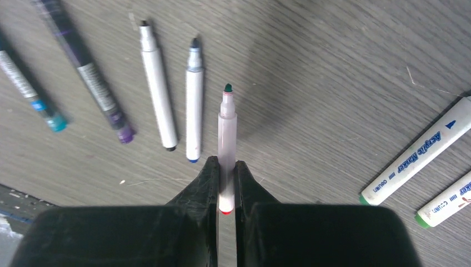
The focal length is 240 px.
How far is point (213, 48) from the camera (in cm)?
12.7
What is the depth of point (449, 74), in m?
0.118
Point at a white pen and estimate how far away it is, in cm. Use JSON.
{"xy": [151, 51], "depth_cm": 12.7}
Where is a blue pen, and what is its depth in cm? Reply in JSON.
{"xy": [56, 122], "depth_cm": 17.2}
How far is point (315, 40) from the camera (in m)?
0.117
